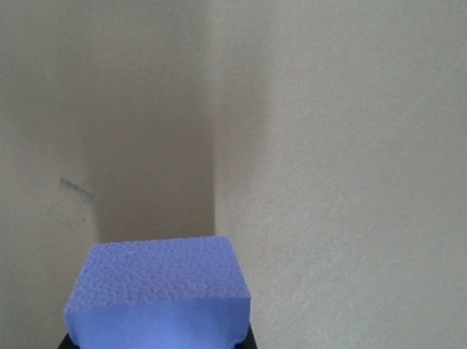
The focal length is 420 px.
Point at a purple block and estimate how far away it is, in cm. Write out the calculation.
Location: (157, 311)
Edges: (78, 343), (235, 343)
Size in pixels = 235 - 78 = 157 px
Physical size ≈ 5.1 cm
Distance = focal length * physical size / size in pixels = 420 * 5.1 / 157 = 13.6 cm
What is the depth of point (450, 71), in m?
0.194
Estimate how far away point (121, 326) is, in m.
0.132
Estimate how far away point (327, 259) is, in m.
0.224
